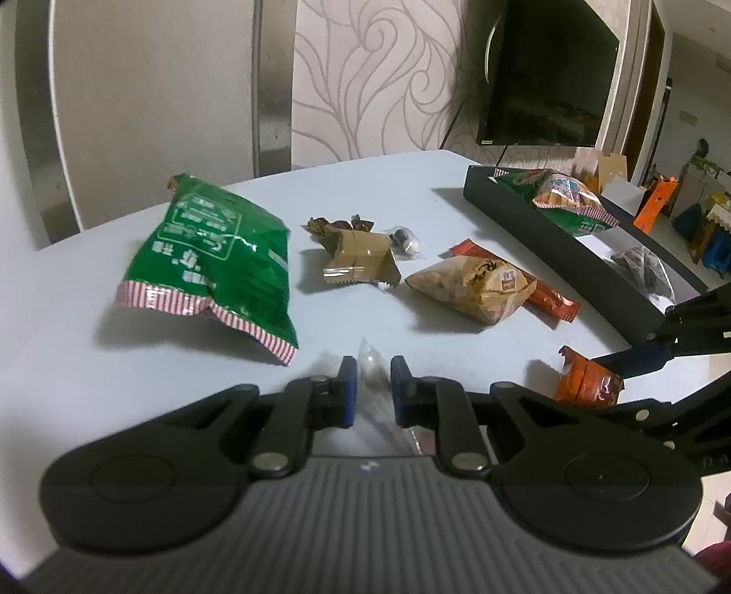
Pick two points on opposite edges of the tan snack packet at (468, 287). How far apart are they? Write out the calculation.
Actual size ≈ 3.8 cm
Endpoints: (457, 310), (483, 258)
Size in the image = √((483 − 457)² + (310 − 258)²) = 58 px
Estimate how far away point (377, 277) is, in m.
0.247
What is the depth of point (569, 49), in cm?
68.6
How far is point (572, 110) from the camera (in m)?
0.879
